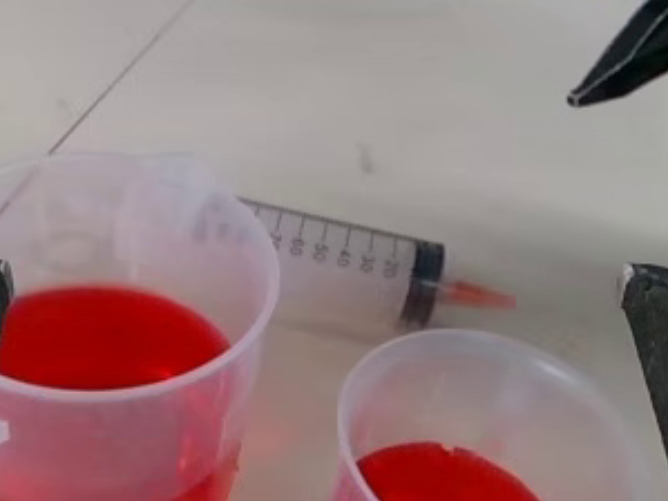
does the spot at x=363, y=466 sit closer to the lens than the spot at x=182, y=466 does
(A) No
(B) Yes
A
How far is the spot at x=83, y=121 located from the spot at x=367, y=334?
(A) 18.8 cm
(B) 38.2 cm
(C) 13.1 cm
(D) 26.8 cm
A
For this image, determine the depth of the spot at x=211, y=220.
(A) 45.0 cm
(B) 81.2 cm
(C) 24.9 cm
C
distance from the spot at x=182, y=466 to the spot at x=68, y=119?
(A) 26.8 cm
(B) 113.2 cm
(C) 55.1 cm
A
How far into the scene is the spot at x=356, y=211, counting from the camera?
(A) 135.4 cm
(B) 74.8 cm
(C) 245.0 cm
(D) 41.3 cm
D
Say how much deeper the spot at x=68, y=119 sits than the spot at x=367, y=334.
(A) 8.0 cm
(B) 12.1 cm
A
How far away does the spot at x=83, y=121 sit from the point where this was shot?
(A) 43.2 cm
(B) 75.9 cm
A
